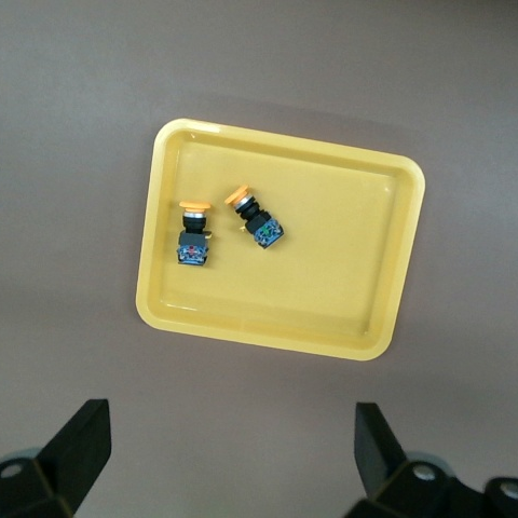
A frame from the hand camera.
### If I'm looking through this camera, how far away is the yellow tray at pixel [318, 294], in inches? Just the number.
22

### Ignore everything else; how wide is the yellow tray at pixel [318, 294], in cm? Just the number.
33

